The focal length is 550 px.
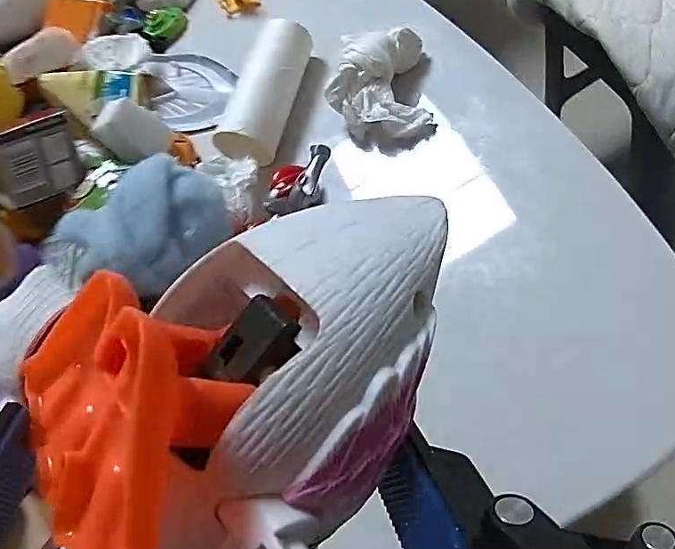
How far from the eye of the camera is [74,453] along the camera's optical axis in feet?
0.271

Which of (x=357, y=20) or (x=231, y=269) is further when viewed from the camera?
(x=357, y=20)

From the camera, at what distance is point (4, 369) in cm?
22.8

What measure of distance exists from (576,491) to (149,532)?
0.608 feet

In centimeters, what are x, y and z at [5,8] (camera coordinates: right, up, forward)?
(-34.2, 29.5, 46.0)

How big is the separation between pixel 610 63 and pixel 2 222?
0.664 m

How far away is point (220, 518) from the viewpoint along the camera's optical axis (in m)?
0.086

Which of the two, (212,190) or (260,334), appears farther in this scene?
(212,190)

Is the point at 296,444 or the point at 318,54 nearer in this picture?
the point at 296,444

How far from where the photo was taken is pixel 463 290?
25.6cm

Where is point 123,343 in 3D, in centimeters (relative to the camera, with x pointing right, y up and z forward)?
(-3.6, -1.2, 8.7)

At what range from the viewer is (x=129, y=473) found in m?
0.075

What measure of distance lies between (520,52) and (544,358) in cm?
118.7

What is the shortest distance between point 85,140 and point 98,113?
27 millimetres

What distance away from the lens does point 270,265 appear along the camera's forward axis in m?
0.095

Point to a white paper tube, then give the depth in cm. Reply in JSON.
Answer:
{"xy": [267, 87], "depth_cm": 32.8}

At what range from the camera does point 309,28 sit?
385mm

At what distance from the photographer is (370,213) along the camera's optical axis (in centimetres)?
10.6
